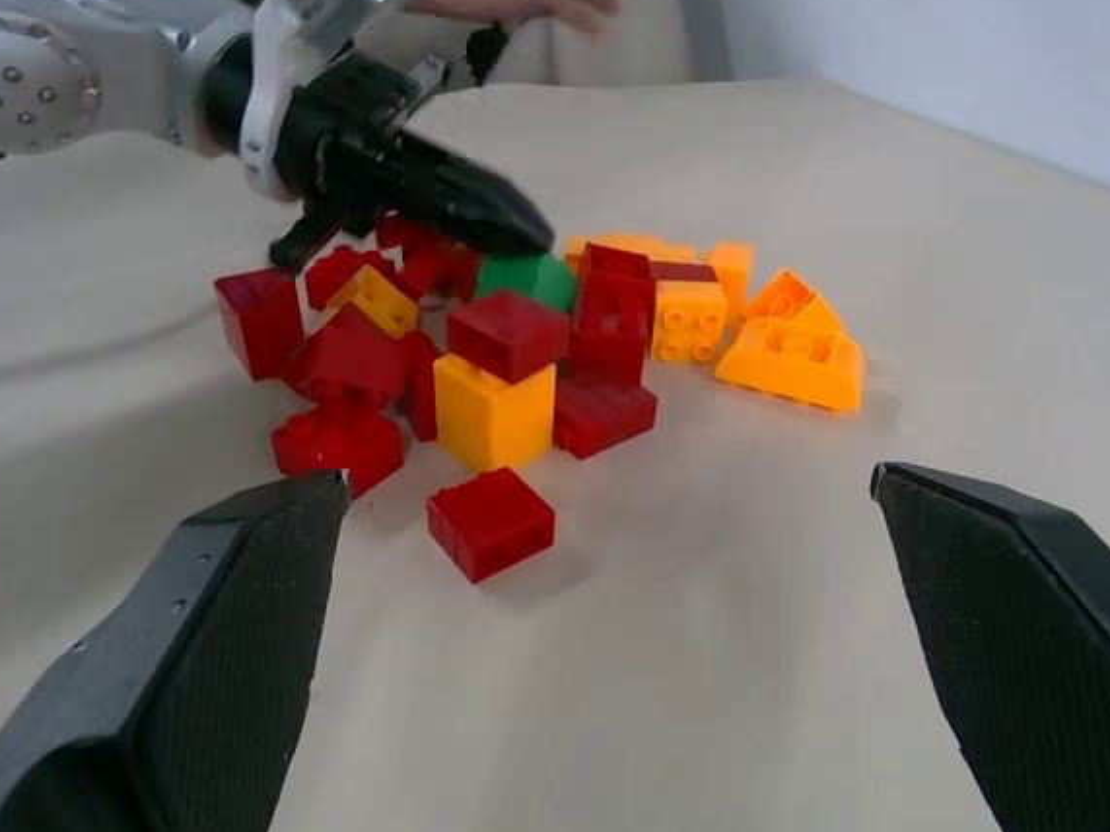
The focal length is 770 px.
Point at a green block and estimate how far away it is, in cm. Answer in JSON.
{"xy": [541, 277], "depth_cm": 32.1}
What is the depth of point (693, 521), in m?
0.27
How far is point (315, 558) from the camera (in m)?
0.09
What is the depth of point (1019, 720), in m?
0.07
